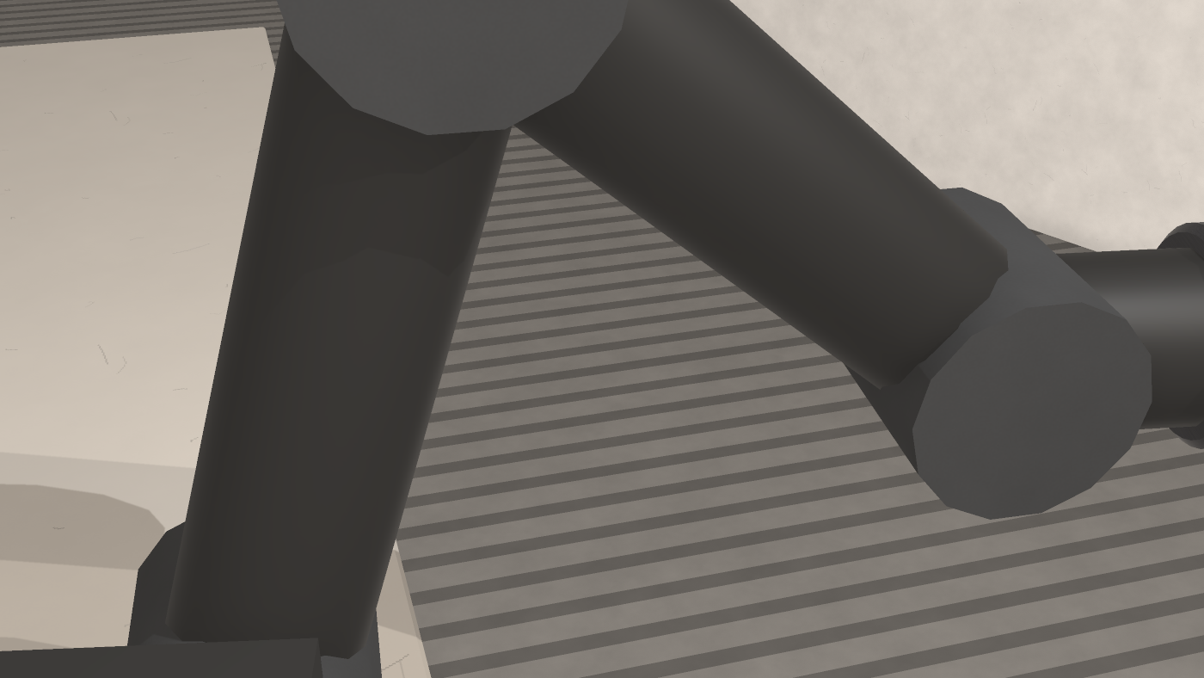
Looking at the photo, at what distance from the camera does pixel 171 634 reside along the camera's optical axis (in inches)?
15.62

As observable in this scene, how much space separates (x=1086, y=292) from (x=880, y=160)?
8.4 cm

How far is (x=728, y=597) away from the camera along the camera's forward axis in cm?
152.1

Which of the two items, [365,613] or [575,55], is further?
[365,613]

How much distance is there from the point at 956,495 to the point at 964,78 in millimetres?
2024

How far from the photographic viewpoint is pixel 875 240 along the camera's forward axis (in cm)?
38.1

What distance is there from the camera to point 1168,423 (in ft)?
1.47

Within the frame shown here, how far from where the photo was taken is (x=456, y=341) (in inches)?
78.86

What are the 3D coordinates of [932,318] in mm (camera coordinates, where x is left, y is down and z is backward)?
(-95, -6, -401)

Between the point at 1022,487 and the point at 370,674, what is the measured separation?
20.7cm

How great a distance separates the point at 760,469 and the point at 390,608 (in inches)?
46.22

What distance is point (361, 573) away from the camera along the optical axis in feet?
1.26

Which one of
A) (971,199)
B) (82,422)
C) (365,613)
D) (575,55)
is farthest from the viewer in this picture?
(82,422)

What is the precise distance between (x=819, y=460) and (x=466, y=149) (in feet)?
4.81

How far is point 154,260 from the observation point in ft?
2.88

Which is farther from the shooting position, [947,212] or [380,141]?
[947,212]

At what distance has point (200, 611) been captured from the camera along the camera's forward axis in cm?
38.4

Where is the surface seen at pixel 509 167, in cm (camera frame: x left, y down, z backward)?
(17.0, -31.5, -255.8)

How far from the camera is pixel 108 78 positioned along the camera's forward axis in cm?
117.2

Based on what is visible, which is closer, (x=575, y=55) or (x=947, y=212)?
(x=575, y=55)

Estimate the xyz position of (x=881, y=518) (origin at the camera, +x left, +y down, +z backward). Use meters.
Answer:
(-0.330, 0.212, -1.645)

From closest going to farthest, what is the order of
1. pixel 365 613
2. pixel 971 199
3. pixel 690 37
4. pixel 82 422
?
pixel 690 37, pixel 365 613, pixel 971 199, pixel 82 422

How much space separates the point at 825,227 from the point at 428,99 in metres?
0.12
